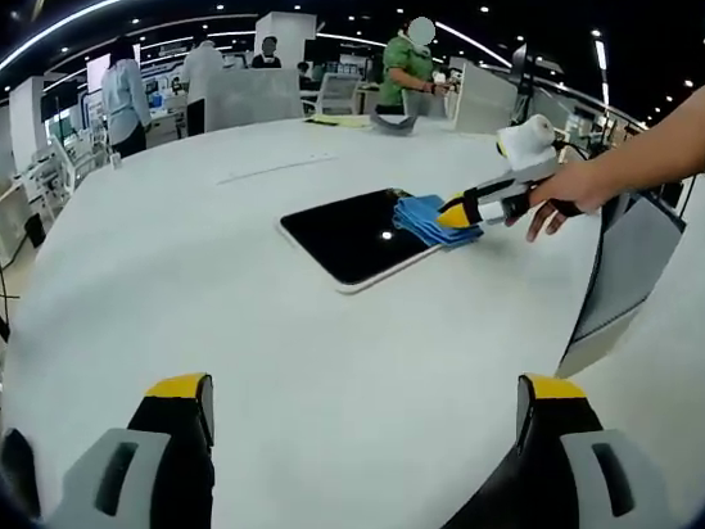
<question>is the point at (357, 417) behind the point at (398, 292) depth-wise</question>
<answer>no</answer>
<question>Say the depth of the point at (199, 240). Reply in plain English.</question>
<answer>Approximately 33.0cm.</answer>
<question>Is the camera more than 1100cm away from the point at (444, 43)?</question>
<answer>no</answer>
